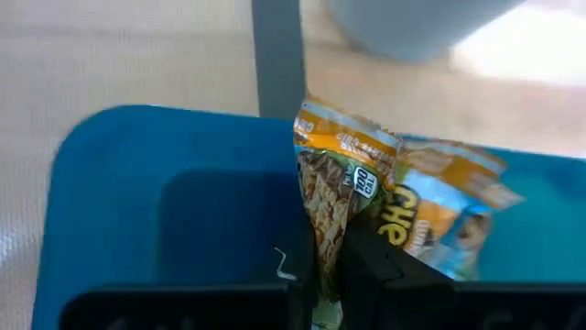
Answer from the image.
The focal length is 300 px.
Find the distance between the orange-wrapped granola bar at (341, 187) and the camera. Reply in plain English.
Answer:
Seen from the camera, the orange-wrapped granola bar at (341, 187) lies at a depth of 8.4 centimeters.
Find the distance between the point at (122, 311) and the camera. Reply in plain English.
Answer:
Seen from the camera, the point at (122, 311) lies at a depth of 3.4 centimeters.
Find the distance between the point at (51, 257) and the camera. Reply in plain English.
Answer:
Seen from the camera, the point at (51, 257) lies at a depth of 12.2 centimeters.
Find the distance between the point at (130, 248) and the camera. Reply in plain English.
Answer:
Seen from the camera, the point at (130, 248) lies at a depth of 12.8 centimeters.
Find the distance between the point at (245, 245) and the camera. Reply in plain English.
Answer:
Seen from the camera, the point at (245, 245) lies at a depth of 14.2 centimeters.
Find the distance between the point at (94, 203) and the camera. Reply in plain English.
Answer:
Seen from the camera, the point at (94, 203) lies at a depth of 12.5 centimeters.
Measure how far the orange-wrapped granola bar at (341, 187) and the point at (245, 245) are from each other. Reply in plain English.
Answer:
Straight-line distance, the orange-wrapped granola bar at (341, 187) to the point at (245, 245): 7.5 centimeters.
